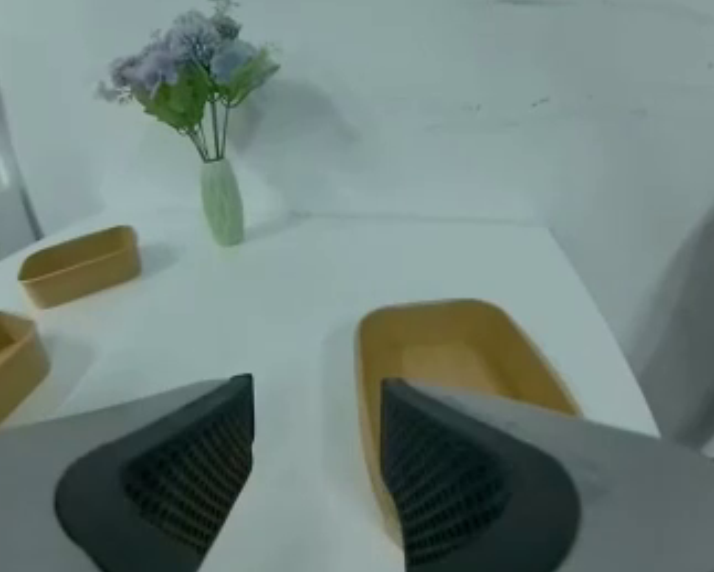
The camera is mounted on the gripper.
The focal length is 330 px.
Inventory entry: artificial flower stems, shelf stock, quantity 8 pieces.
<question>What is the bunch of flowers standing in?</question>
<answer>The flowers are standing in a pale green vase.</answer>
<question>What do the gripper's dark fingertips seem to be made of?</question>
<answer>Black plastic or rubber</answer>
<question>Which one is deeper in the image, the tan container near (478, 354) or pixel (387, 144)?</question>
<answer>pixel (387, 144)</answer>
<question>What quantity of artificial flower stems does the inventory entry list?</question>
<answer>The entry lists 8 pieces.</answer>
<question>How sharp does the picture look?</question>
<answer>Slightly blurry and soft</answer>
